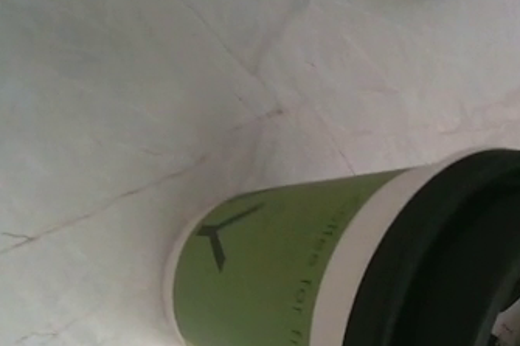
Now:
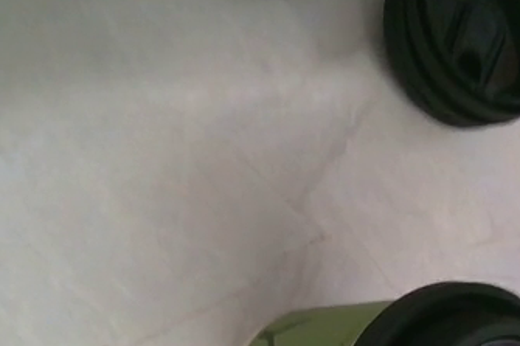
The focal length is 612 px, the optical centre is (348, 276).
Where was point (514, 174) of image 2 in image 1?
[487, 57]
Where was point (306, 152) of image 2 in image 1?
[262, 1]
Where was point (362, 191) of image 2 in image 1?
[326, 58]
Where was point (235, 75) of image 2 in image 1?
out of view
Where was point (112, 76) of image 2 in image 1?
out of view
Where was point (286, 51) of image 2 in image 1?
out of view
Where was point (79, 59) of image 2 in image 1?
out of view
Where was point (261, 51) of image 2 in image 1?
out of view
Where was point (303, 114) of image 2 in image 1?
out of view
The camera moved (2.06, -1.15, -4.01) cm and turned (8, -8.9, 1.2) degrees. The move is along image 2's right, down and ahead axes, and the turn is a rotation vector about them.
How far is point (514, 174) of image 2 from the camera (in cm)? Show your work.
Same point in image 1: (487, 57)
Lens distortion: small
Without the rotation = (487, 57) rotated by (-8, 8.9, -1.2) degrees = (580, 138)
Disparity in x = 580 − 514 = 66 px
Pixels from centre = 580 − 348 = 232 px
Depth = (focal length × move right − pixels from centre × move ahead) ÷ disparity = (612 × 2.06 − 232 × (-4.01)) ÷ 66 = (1260.72 − (-930.32)) ÷ 66 = 2191.04 ÷ 66 = 33.2 cm
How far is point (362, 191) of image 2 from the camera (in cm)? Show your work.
Same point in image 1: (326, 58)
Lens distortion: small
Without the rotation = (326, 58) rotated by (-8, 8.9, -1.2) degrees = (417, 149)
Disparity in x = 417 − 362 = 55 px
Pixels from centre = 417 − 348 = 69 px
Depth = (focal length × move right − pixels from centre × move ahead) ÷ disparity = (612 × 2.06 − 69 × (-4.01)) ÷ 55 = (1260.72 − (-276.69)) ÷ 55 = 1537.41 ÷ 55 = 28.0 cm
